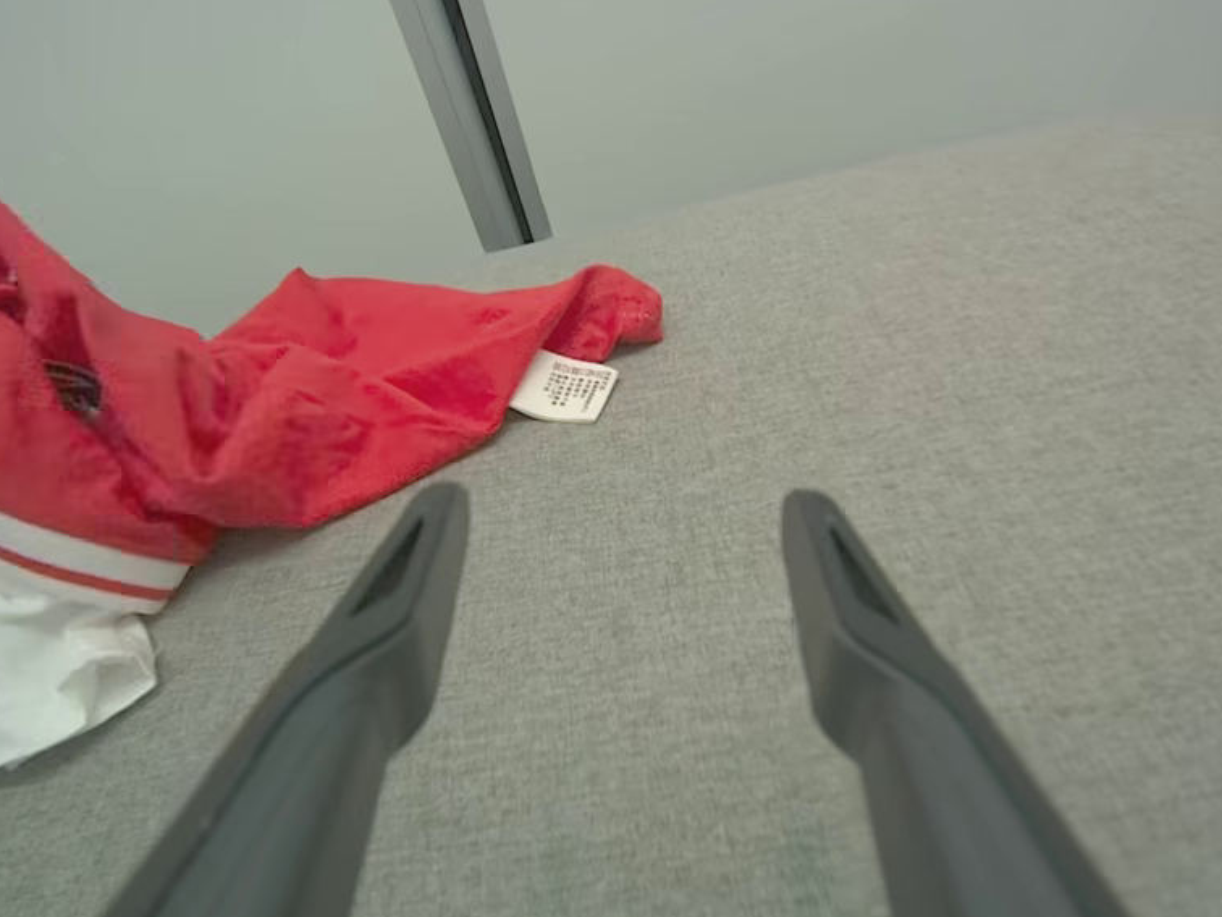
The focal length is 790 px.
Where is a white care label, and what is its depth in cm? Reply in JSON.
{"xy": [563, 385], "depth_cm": 26.1}
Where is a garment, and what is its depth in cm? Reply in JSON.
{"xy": [316, 395], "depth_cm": 24.0}
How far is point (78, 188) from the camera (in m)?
0.66
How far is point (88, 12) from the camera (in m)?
0.58
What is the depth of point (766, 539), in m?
0.20
